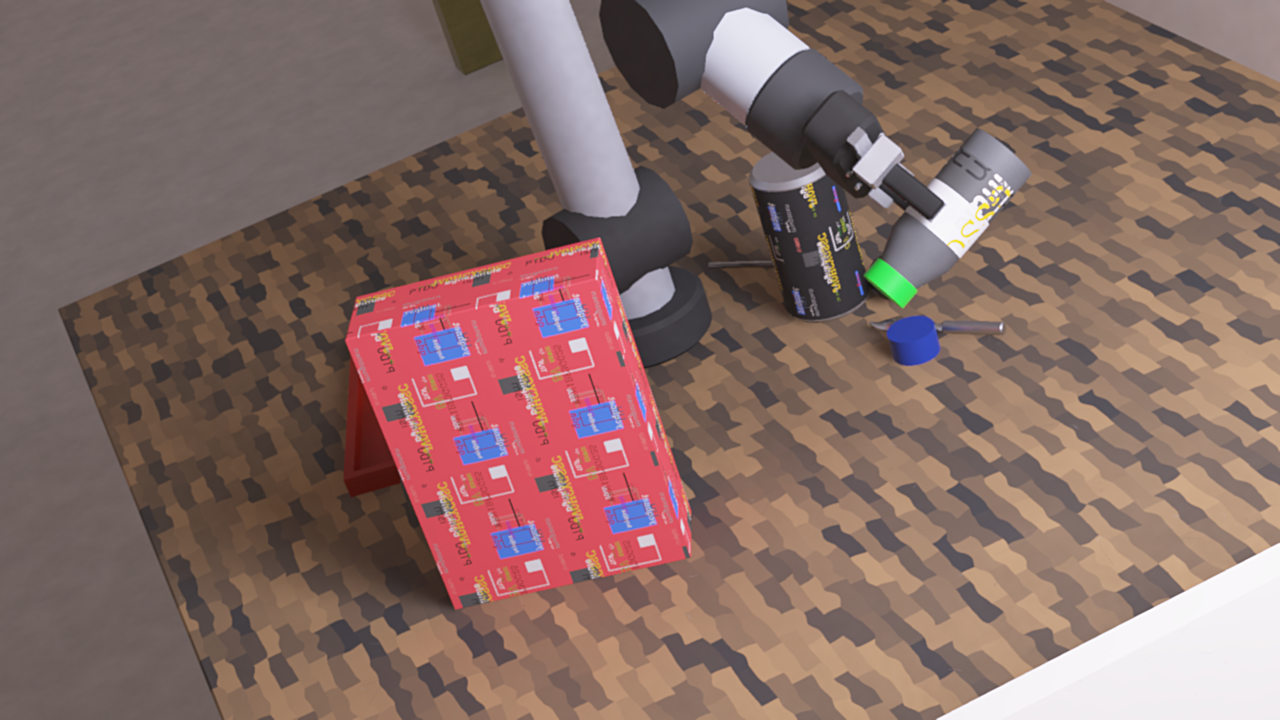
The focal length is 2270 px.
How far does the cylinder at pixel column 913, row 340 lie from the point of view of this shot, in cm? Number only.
161

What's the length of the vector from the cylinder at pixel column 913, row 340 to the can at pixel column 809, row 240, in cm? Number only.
12

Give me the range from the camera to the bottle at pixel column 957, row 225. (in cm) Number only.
130

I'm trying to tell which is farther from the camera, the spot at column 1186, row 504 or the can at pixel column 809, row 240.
can at pixel column 809, row 240

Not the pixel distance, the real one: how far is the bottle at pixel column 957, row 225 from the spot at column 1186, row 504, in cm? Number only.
25

